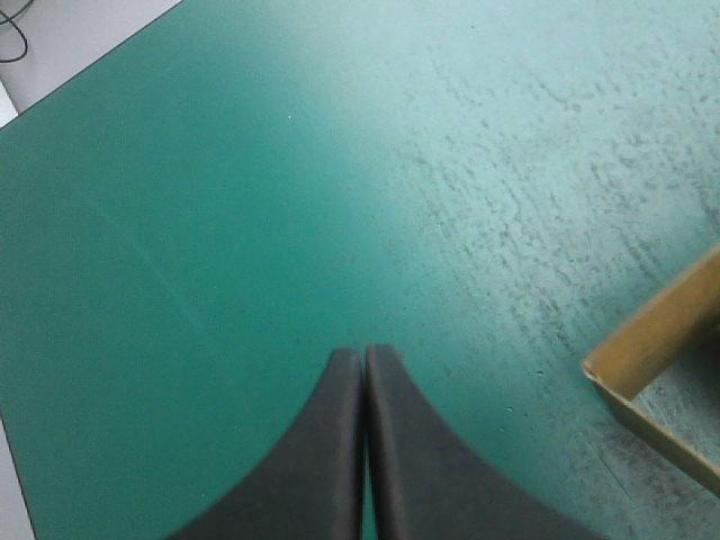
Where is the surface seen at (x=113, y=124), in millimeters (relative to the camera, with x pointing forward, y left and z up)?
(487, 210, 103)

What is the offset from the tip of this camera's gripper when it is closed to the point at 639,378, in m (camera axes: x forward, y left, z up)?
(0.208, -0.164, -0.048)

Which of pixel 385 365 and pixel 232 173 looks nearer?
pixel 385 365

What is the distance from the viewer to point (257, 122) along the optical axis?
1.471ft

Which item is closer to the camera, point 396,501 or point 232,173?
point 396,501

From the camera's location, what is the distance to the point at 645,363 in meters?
0.317

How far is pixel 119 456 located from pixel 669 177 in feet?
1.427

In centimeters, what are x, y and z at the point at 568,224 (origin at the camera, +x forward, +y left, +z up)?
(37.0, -14.1, 1.2)

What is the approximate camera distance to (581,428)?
0.346 m

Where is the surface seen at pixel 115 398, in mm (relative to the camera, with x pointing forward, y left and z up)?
(436, 186, -122)

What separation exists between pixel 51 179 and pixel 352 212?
0.279 m

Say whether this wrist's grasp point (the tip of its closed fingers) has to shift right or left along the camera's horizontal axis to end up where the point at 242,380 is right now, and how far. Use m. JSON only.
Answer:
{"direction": "left", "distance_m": 0.085}

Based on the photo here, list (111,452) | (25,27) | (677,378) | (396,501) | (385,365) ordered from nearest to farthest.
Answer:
(396,501), (385,365), (677,378), (111,452), (25,27)

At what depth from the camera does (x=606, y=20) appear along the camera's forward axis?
0.387 metres

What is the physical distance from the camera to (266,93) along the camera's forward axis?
0.451 m

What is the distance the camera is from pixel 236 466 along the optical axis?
15.71 inches

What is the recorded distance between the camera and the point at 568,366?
354 mm

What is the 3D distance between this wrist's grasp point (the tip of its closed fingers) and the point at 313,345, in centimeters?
28.6

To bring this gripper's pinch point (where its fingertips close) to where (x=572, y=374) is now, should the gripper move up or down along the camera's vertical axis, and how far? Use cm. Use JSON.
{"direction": "down", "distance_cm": 5.2}

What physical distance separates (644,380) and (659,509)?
2.91 inches

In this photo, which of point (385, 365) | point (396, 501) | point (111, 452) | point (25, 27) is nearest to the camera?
point (396, 501)

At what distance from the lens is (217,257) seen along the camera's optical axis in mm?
435

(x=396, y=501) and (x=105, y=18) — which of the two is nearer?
(x=396, y=501)

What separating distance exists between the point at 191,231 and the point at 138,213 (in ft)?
0.174

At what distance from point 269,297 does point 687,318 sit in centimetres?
27.0

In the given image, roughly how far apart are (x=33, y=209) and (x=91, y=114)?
3.87 inches

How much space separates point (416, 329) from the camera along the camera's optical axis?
1.259ft
